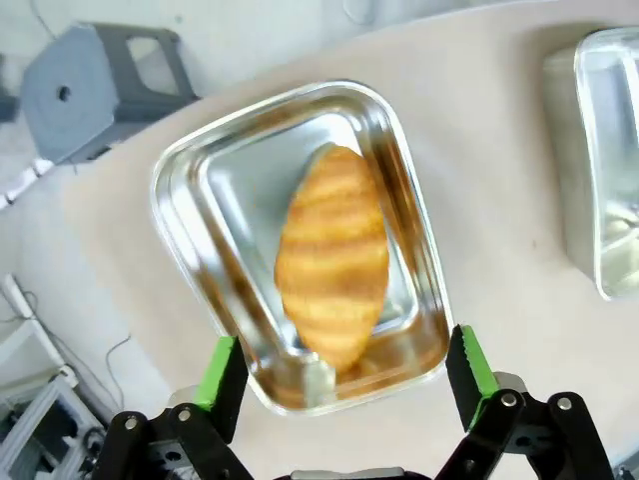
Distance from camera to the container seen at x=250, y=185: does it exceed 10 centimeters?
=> yes
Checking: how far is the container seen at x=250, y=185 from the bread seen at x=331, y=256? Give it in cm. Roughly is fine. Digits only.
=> 7
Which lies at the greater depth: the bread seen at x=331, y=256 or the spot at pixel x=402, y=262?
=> spot at pixel x=402, y=262
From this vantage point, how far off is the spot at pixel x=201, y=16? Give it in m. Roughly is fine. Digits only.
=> 0.92
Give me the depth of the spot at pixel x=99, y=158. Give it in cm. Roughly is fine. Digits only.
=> 21
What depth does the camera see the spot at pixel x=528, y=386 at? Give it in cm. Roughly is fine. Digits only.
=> 29
